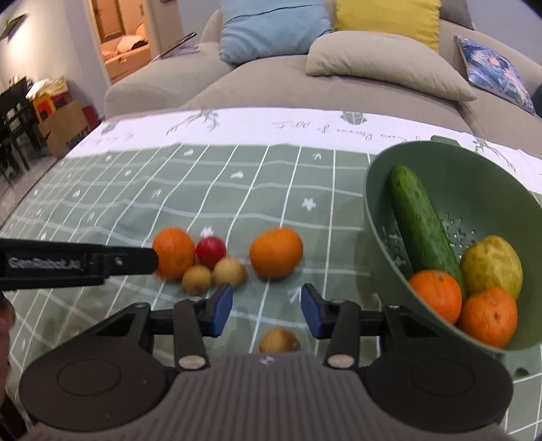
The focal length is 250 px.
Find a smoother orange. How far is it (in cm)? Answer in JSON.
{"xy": [173, 247], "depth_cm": 19.7}
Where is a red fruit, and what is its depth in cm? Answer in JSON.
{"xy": [209, 248], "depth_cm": 20.9}
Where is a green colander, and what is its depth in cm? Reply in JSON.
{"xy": [477, 199], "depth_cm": 19.4}
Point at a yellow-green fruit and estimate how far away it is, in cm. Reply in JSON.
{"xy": [478, 270], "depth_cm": 14.0}
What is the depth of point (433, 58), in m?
0.463
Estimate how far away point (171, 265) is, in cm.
19.5
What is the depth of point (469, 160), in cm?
18.5
